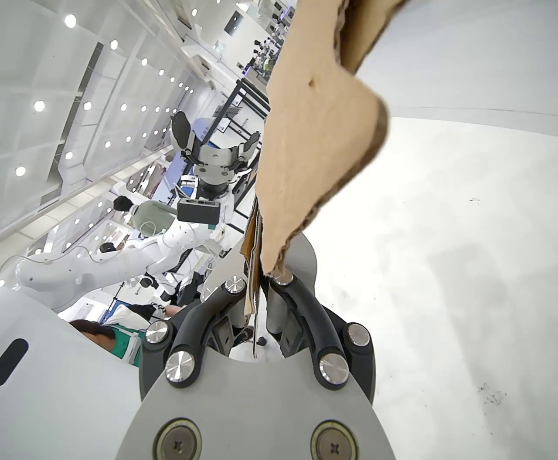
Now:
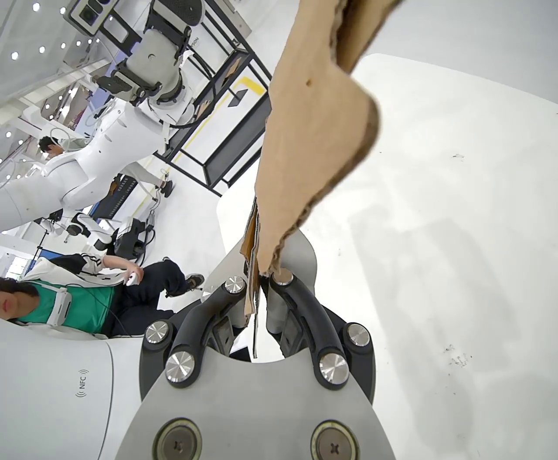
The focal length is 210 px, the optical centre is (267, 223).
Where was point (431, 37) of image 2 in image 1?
[456, 78]
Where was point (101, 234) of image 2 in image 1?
[167, 286]
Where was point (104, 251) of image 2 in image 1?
[168, 301]
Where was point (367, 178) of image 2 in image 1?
[392, 225]
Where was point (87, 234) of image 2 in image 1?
[155, 286]
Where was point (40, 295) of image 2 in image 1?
[117, 338]
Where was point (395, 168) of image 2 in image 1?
[417, 214]
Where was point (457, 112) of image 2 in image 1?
[466, 157]
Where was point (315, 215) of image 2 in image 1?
[349, 261]
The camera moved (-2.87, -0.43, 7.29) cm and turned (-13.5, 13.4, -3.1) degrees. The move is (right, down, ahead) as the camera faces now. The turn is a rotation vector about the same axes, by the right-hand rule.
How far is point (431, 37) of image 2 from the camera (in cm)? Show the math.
Match in image 1: (456, 78)
Lens distortion: too large to triangulate
Estimated depth: about 120.4 cm
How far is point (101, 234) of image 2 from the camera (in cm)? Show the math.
Match in image 1: (167, 286)
Lens distortion: small
Corrected for the turn = (167, 286) rotated by (13.5, -13.4, 3.1) degrees = (101, 233)
Parallax in y = 233 - 234 = -1 px, too small to triangulate
Estimated depth: about 286.7 cm
